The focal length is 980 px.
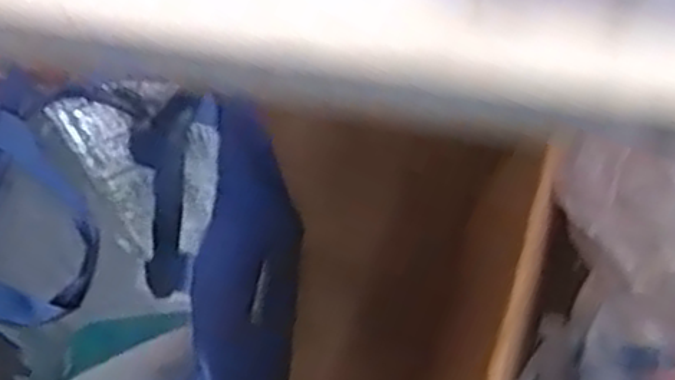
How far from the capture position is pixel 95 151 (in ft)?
2.591

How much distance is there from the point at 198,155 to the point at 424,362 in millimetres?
256

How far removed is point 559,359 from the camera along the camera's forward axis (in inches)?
26.77

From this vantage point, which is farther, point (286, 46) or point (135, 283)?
point (135, 283)

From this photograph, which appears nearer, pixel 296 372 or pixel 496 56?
pixel 496 56

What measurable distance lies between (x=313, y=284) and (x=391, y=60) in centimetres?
66.0

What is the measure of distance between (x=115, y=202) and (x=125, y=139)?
0.228ft

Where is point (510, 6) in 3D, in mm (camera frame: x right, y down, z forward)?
(37, -40, 211)

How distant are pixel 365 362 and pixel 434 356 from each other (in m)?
0.063

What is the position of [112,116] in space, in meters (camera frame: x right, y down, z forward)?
(-0.170, -0.055, 0.768)

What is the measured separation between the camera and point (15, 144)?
0.666 metres

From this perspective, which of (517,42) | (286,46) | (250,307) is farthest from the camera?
(250,307)

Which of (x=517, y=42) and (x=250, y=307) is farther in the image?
(x=250, y=307)

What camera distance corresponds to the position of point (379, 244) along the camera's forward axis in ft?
2.781

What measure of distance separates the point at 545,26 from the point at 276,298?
2.276 ft

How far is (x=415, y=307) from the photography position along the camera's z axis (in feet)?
2.746

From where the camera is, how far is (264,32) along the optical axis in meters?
0.234

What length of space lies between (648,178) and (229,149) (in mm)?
275

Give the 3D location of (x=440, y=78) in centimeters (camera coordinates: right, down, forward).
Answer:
(2.4, -2.6, 22.5)

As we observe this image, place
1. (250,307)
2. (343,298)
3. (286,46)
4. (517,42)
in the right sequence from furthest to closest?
(343,298) > (250,307) > (286,46) > (517,42)

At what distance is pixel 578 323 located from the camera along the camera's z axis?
0.687 m

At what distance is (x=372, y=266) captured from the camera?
0.853 metres

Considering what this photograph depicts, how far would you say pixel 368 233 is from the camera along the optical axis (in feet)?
2.790
